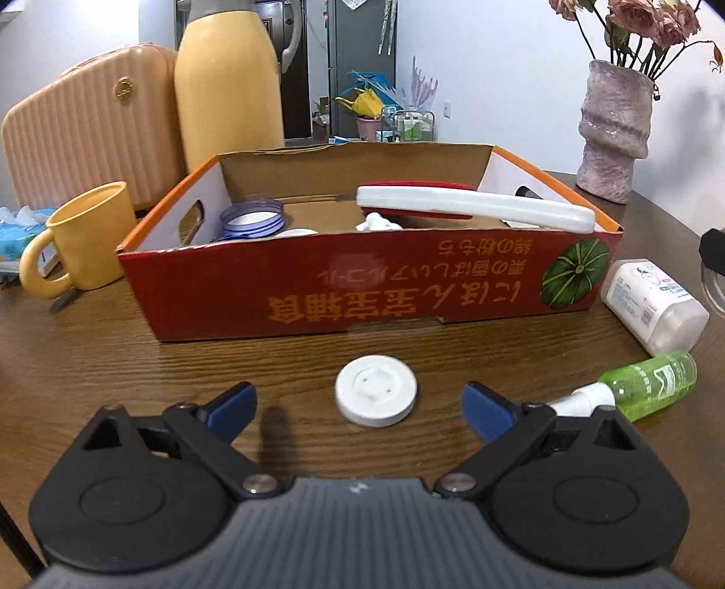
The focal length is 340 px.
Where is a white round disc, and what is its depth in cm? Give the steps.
Location: (375, 391)
Opposite edges: (334, 391), (417, 391)
Size in pixels = 417 − 334 = 83 px
True size ≈ 4.2 cm
Depth = focal length × true size ÷ size in pixels = 340 × 4.2 ÷ 83 = 17.2 cm
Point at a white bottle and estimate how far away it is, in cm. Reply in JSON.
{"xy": [652, 304], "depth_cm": 17.3}
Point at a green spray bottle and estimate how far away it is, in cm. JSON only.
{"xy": [643, 383], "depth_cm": 13.0}
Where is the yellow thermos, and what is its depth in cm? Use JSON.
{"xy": [227, 86], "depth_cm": 31.6}
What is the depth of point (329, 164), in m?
0.359
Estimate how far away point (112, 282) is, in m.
0.265
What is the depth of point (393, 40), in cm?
222.5
